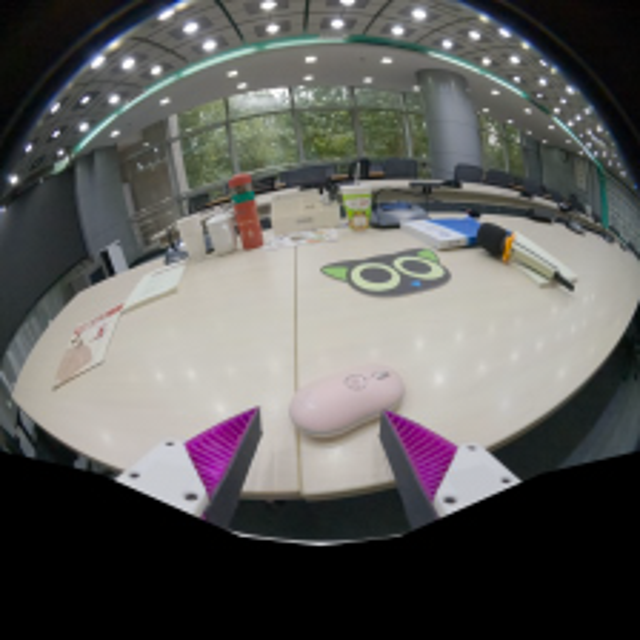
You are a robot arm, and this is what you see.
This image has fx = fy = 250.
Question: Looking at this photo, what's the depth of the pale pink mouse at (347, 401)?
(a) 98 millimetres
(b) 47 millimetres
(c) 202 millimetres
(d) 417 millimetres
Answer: (c) 202 millimetres

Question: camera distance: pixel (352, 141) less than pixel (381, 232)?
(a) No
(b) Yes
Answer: (a) No

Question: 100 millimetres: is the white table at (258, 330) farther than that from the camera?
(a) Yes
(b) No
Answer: (a) Yes

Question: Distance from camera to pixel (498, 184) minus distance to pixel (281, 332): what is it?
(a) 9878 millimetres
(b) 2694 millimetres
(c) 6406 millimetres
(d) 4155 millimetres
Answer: (b) 2694 millimetres

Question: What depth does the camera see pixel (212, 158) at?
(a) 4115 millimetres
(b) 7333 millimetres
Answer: (a) 4115 millimetres

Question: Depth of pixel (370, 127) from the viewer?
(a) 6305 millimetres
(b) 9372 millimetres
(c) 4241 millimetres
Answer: (c) 4241 millimetres

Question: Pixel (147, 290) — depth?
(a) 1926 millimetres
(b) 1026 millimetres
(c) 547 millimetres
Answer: (c) 547 millimetres

